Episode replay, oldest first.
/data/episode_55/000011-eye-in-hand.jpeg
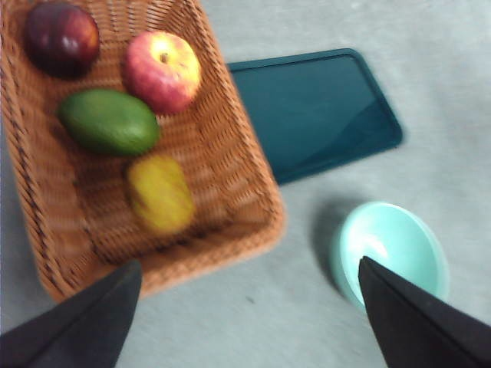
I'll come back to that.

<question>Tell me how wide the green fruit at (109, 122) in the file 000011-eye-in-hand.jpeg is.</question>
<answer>I'd estimate 5.6 centimeters.</answer>
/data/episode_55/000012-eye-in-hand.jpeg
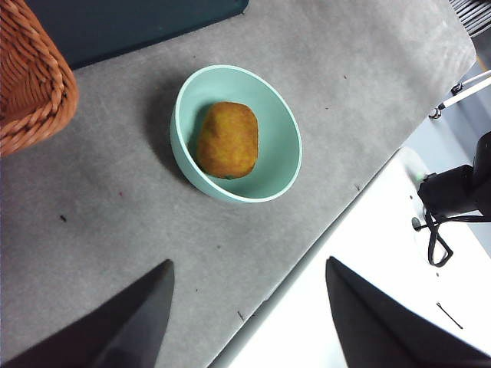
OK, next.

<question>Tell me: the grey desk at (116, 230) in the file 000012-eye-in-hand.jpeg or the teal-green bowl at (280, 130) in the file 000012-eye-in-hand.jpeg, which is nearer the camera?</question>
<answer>The grey desk is the nearer one.</answer>
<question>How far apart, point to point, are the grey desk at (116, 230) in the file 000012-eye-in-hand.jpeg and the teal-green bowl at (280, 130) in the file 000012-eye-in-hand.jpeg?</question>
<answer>Around 17.1 centimeters.</answer>
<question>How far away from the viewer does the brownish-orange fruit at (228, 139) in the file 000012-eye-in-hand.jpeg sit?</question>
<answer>Roughly 29.0 centimeters from the viewpoint.</answer>
